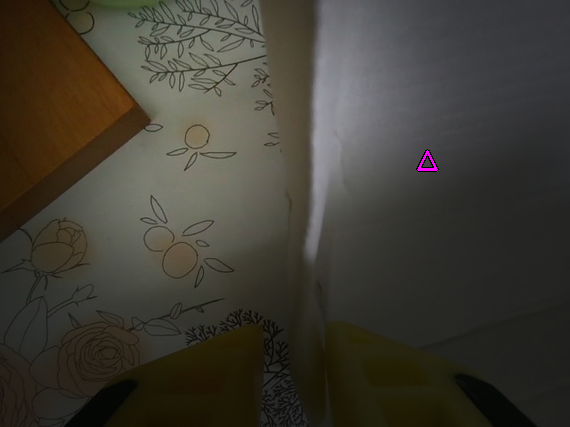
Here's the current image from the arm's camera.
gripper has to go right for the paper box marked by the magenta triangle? yes
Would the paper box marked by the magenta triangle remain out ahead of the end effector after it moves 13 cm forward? no
